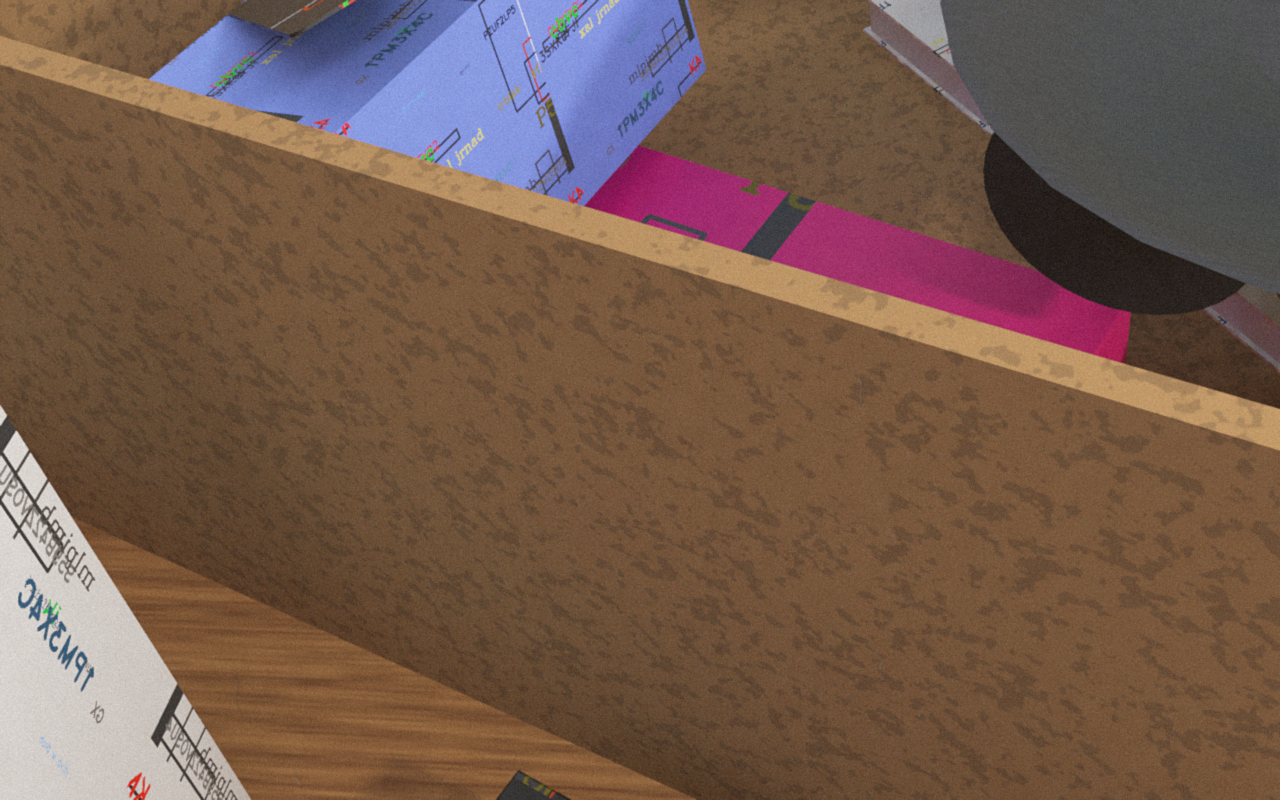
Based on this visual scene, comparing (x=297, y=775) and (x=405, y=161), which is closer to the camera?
(x=405, y=161)

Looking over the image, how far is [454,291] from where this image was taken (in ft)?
0.91

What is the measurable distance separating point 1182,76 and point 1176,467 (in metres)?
0.13

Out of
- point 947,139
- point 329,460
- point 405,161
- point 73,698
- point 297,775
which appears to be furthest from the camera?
point 947,139

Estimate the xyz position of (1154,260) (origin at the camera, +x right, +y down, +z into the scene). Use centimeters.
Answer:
(10.8, -2.9, 35.9)

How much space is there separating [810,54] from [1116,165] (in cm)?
25.9

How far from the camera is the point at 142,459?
1.320ft

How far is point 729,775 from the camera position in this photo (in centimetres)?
35.9

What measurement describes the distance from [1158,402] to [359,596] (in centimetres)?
22.5

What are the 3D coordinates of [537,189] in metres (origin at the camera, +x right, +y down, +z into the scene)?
(-0.025, -0.051, 0.416)

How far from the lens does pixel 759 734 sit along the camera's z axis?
0.34 metres

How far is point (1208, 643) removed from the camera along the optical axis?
24.2 centimetres

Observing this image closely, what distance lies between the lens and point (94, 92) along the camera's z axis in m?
0.29

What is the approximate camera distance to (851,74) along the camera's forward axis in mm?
531

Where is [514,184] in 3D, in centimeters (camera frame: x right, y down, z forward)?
(-3.0, -5.1, 40.8)

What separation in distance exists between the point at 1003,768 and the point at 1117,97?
122 millimetres

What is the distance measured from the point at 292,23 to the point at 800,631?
16.2 cm

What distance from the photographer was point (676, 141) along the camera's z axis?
20.53 inches

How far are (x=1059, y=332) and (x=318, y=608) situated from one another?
0.19 metres

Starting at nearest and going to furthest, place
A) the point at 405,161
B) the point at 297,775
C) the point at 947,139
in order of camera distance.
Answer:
the point at 405,161 → the point at 297,775 → the point at 947,139

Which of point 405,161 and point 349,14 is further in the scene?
point 349,14

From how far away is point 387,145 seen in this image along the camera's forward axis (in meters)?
0.37
